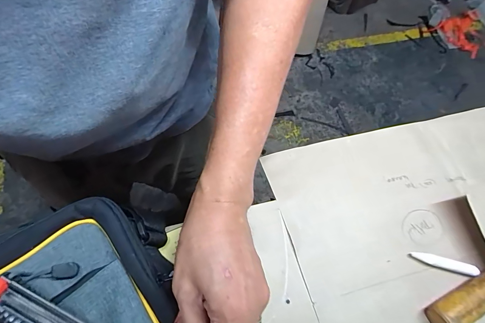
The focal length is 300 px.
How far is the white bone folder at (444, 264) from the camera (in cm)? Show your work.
Edge pixels: (408, 253), (480, 273)
True span ≈ 7.9 cm
Span in pixels = √((480 - 408)² + (273 - 253)²) = 75 px
Distance = focal length · true span / span in pixels = 300 · 7.9 / 75 = 31.6 cm
